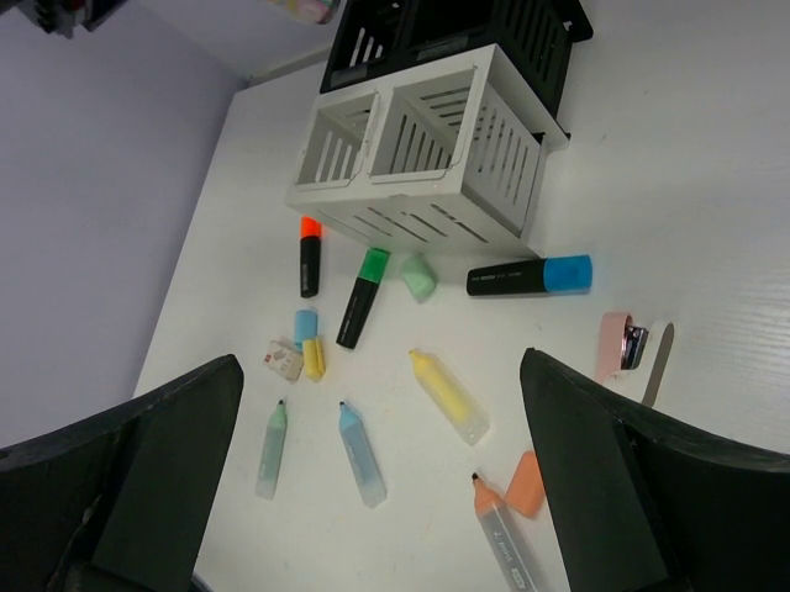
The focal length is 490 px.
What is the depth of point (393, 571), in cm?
40.4
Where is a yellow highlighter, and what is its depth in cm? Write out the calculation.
Location: (451, 397)
Opposite edges: (412, 350), (482, 436)
Apparent span = sqrt((482 - 412)^2 + (436 - 350)^2) = 111 px
Physical span ≈ 9.9 cm
Distance = focal length * physical span / apparent span = 490 * 9.9 / 111 = 43.7 cm
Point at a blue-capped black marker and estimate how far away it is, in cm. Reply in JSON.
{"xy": [561, 274], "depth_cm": 36.7}
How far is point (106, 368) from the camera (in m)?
0.788
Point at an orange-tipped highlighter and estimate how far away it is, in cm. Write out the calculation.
Location: (516, 561)
Opposite edges: (488, 542), (516, 529)
Apparent span = sqrt((516 - 488)^2 + (542 - 529)^2) = 31 px
Physical span ≈ 2.2 cm
Distance = focal length * physical span / apparent span = 490 * 2.2 / 31 = 34.8 cm
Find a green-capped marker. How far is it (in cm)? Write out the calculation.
Location: (372, 271)
Opposite edges: (344, 345), (379, 251)
Apparent span = sqrt((379 - 344)^2 + (345 - 251)^2) = 100 px
Physical span ≈ 10.3 cm
Distance = focal length * physical span / apparent span = 490 * 10.3 / 100 = 50.5 cm
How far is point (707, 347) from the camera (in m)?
0.307
